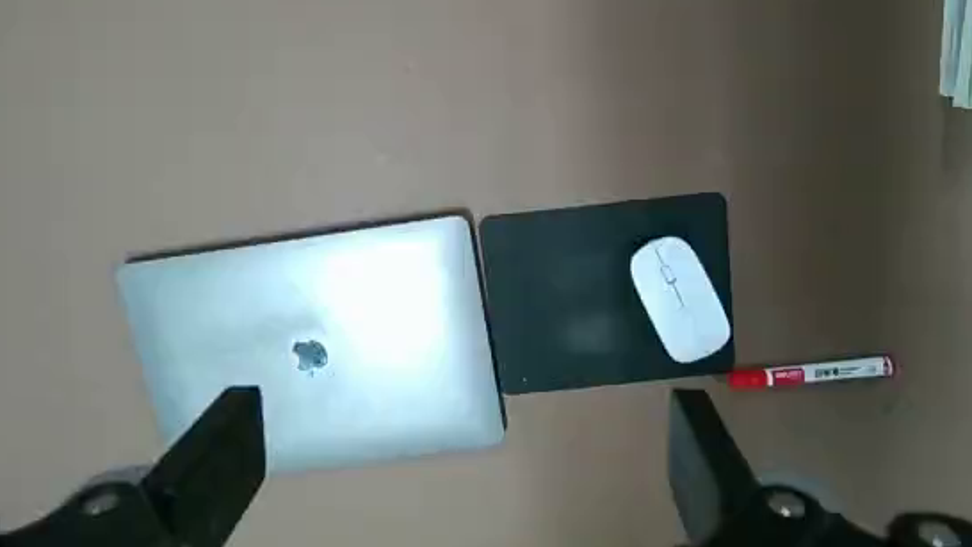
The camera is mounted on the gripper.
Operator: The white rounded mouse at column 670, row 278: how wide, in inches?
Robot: Around 2.2 inches, I'd say.
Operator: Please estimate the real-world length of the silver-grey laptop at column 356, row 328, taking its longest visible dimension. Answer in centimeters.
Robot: Around 30.4 centimeters long.
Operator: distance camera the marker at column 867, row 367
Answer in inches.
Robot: Close to 23.4 inches.
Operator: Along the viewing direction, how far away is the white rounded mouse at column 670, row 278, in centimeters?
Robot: About 56.6 centimeters.
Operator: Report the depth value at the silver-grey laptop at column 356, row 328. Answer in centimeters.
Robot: Around 58.9 centimeters.
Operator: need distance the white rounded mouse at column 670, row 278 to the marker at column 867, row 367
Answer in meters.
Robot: Close to 0.199 meters.
